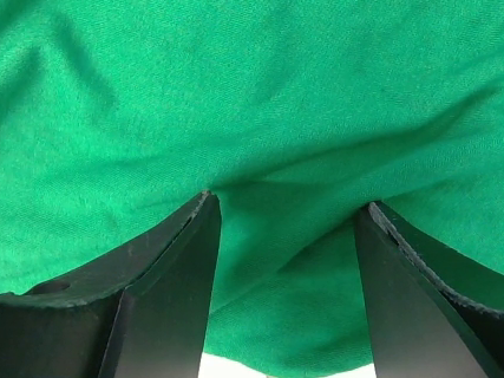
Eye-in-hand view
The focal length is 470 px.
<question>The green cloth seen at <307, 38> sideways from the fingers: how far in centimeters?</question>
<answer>0.7 cm to the right</answer>
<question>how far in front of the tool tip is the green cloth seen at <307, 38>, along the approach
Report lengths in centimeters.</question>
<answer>2.9 cm</answer>
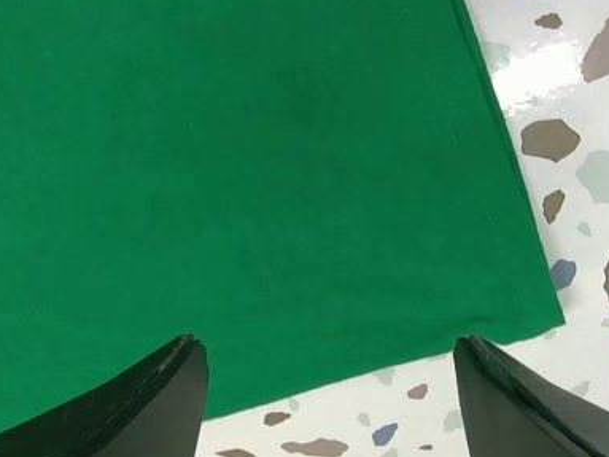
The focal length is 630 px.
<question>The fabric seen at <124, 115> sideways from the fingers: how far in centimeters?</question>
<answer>7.4 cm to the left</answer>
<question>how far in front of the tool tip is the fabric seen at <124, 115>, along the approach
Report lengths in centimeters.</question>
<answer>10.5 cm</answer>
